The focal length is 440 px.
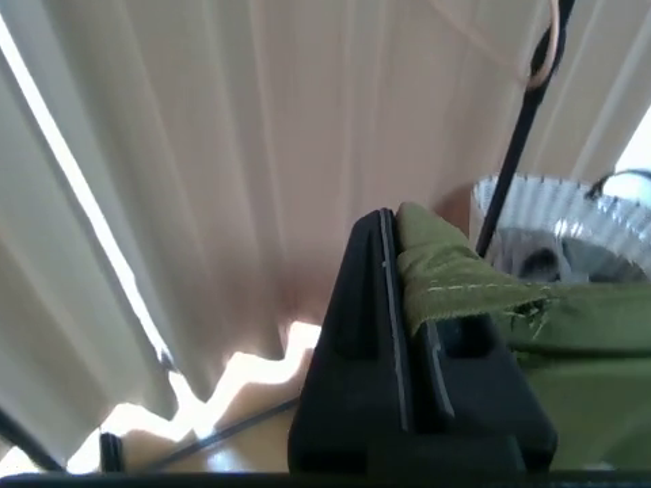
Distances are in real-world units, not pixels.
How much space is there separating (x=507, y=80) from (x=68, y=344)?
0.872 m

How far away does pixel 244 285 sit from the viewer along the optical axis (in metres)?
0.806

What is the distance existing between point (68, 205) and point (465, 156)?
661mm

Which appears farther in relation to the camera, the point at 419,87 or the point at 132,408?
the point at 132,408

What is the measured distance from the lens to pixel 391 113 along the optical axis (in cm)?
69.4

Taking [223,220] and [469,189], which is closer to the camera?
[223,220]

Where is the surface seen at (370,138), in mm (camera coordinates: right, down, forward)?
(75, -172, 712)

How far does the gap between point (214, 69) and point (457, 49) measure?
36.9 centimetres

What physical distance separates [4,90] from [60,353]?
0.480 metres

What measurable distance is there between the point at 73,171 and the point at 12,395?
44.4 cm

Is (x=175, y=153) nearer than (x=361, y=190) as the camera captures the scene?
Yes

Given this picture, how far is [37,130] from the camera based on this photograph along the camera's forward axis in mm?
475

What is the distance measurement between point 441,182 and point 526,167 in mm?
235

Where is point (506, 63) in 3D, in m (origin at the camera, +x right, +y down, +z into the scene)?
(0.303, -0.304, 0.708)

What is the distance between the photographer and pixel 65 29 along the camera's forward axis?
0.422 meters

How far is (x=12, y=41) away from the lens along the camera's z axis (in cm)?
41.0

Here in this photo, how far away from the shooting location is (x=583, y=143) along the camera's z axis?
3.151 ft

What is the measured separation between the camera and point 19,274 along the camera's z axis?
0.637 metres

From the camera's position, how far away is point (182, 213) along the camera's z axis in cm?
65.4

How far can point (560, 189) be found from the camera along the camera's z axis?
0.919m

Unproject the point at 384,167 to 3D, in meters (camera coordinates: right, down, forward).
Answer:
(0.105, -0.137, 0.772)
